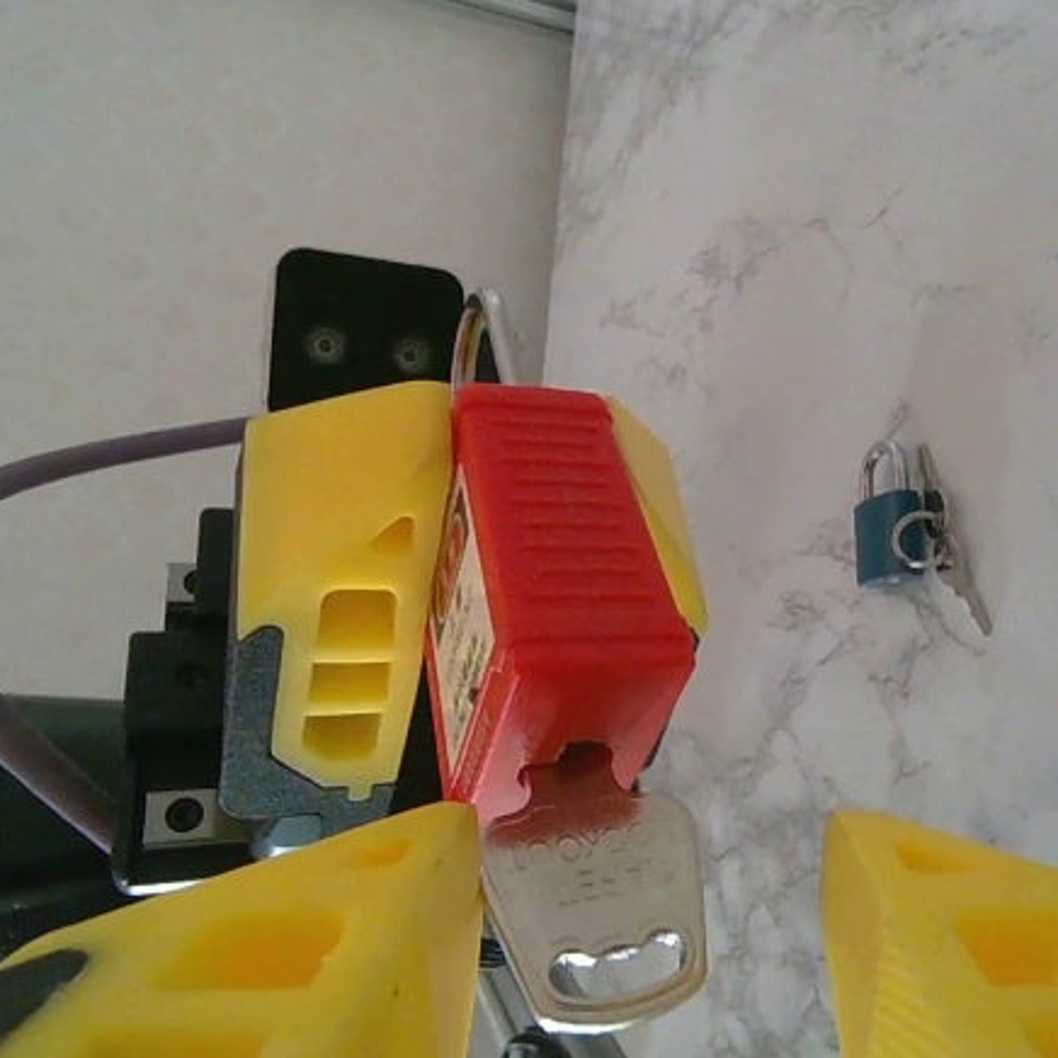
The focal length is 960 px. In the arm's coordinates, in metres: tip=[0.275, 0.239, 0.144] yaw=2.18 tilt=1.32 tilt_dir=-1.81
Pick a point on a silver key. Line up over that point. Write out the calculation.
Silver key: at (598, 916)
Spot straight below the gripper: right of the picture
Offset right in the picture ≈ -0.005 m
Offset up in the picture ≈ -0.007 m
Picture right, in the arm's axes = (cos(yaw), sin(yaw)) = (cos(2.18), sin(2.18)) = (-0.572, 0.820)
Picture up, in the arm's axes = (-sin(yaw), cos(yaw)) = (-0.820, -0.572)
Move = offset right × picture right + offset up × picture up = -0.005 × (-0.572, 0.820) + (-0.007) × (-0.820, -0.572) = (0.009, 0.000) m
Target = tip + move = (0.275, 0.239) + (0.009, 0.000) = (0.284, 0.239) m
Length of the move = √(0.009² + 0.000²) = 0.009 m
Already lined up (within 0.02 m)? 0.009 < 0.02, so yes
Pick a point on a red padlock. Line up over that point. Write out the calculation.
Red padlock: at (554, 564)
Spot straight below the gripper: right of the picture
Offset right in the picture ≈ -0.003 m
Offset up in the picture ≈ 0.029 m
Picture right, in the arm's axes = (cos(yaw), sin(yaw)) = (cos(2.18), sin(2.18)) = (-0.572, 0.820)
Picture up, in the arm's axes = (-sin(yaw), cos(yaw)) = (-0.820, -0.572)
Move = offset right × picture right + offset up × picture up = -0.003 × (-0.572, 0.820) + 0.029 × (-0.820, -0.572) = (-0.022, -0.019) m
Target = tip + move = (0.275, 0.239) + (-0.022, -0.019) = (0.253, 0.220) m
Length of the move = √((-0.022)² + (-0.019)²) = 0.029 m
Already lined up (within 0.02 m)? 0.029 ≥ 0.02, so no
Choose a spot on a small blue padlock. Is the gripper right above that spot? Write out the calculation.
Small blue padlock: at (894, 532)
Spot straight below the gripper: right of the picture
Offset right in the picture ≈ -0.119 m
Offset up in the picture ≈ 0.085 m
Picture right, in the arm's axes = (cos(yaw), sin(yaw)) = (cos(2.18), sin(2.18)) = (-0.572, 0.820)
Picture up, in the arm's axes = (-sin(yaw), cos(yaw)) = (-0.820, -0.572)
Move = offset right × picture right + offset up × picture up = -0.119 × (-0.572, 0.820) + 0.085 × (-0.820, -0.572) = (-0.002, -0.146) m
Target = tip + move = (0.275, 0.239) + (-0.002, -0.146) = (0.273, 0.093) m
Length of the move = √((-0.002)² + (-0.146)²) = 0.146 m
Lined up (within 0.02 m)? 0.146 ≥ 0.02, so no
